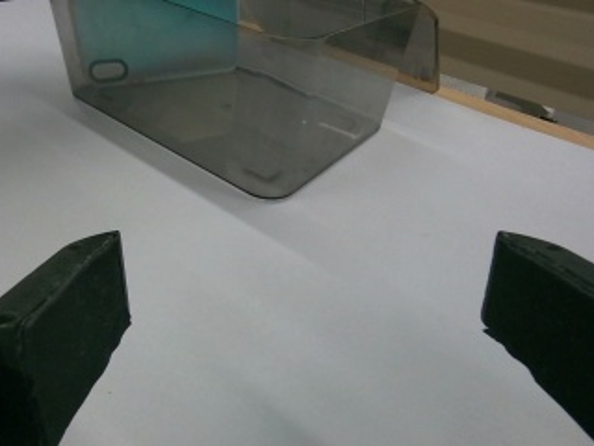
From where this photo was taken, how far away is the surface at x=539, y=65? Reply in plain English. The distance from the camera to the surface at x=539, y=65 is 1.254 meters.
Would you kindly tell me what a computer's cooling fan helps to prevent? Overheating of its components
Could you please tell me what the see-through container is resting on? A white surface
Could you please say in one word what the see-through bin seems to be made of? Plastic
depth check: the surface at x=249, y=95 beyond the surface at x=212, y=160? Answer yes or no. no
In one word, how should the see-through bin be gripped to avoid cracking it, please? Gently
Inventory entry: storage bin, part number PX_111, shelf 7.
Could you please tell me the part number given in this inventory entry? The part number in the entry is PX_111.
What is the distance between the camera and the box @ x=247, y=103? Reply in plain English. The box @ x=247, y=103 lies at roughly 0.219 meters from the camera.
